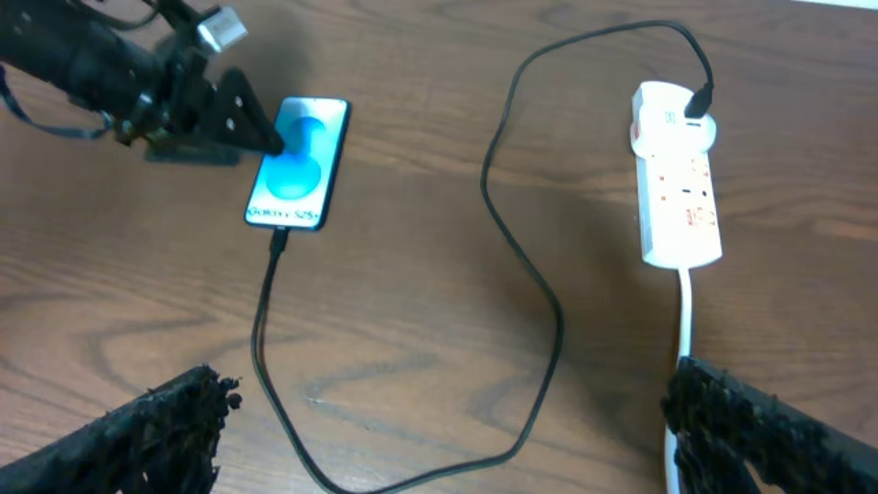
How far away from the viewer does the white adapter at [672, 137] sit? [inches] approximately 16.0 inches
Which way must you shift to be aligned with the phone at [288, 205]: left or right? left
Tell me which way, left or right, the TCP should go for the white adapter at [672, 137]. right
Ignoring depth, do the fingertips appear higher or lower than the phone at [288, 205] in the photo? lower
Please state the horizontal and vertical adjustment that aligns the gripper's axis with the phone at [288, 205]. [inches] 5.5 inches left, 2.7 inches down
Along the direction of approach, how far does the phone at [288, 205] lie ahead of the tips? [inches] approximately 12.8 inches
